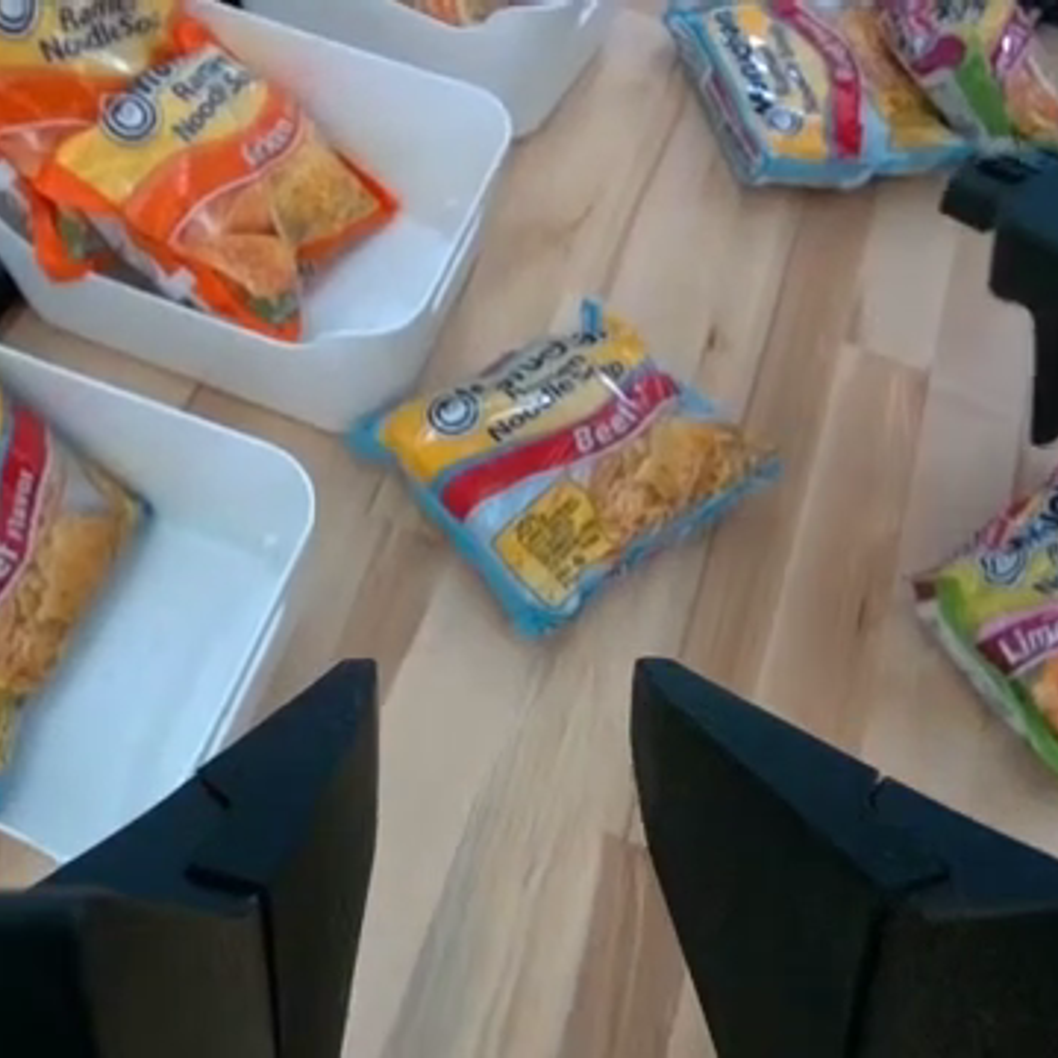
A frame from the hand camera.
### From the camera's view, does the white tray near (418, 121) sit to the right or to the left of the orange-red packet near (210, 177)?
right

### Is the orange-red packet small enough across to fit between gripper fingers set to 40 millimeters?
nope

